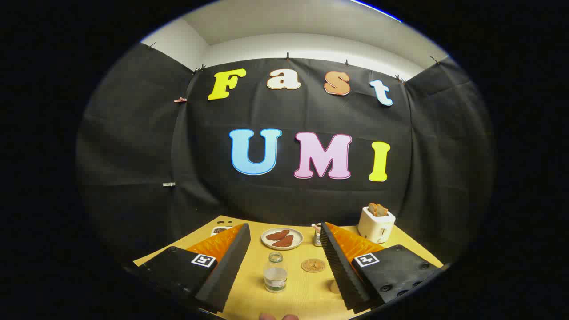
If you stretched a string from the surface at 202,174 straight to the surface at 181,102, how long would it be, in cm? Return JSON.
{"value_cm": 72.0}
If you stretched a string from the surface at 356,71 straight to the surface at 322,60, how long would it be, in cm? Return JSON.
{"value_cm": 28.2}
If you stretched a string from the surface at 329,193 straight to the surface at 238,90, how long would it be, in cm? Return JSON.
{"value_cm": 97.4}
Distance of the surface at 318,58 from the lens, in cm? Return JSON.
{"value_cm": 80.6}
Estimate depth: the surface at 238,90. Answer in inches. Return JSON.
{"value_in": 32.5}
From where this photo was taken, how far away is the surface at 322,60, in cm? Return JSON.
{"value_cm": 80.7}
